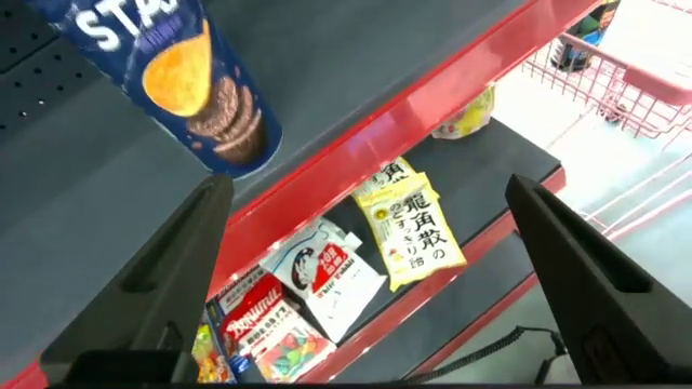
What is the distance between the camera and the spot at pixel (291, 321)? It's about 59.3 centimeters away.
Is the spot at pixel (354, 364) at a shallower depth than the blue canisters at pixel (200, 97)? nope
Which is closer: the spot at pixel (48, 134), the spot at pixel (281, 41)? The spot at pixel (281, 41) is nearer.
